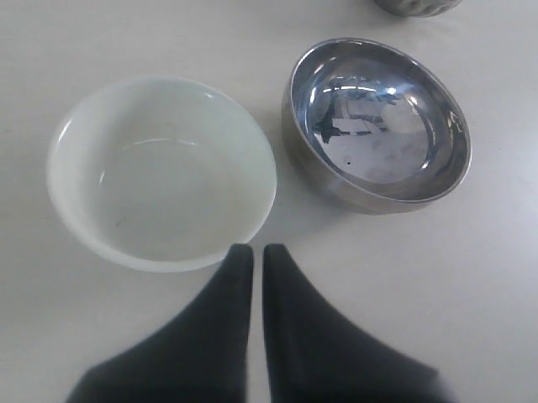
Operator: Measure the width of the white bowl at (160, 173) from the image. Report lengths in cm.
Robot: It's about 12.8 centimeters across.
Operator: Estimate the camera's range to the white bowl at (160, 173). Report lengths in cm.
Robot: 28.2 centimeters, roughly.
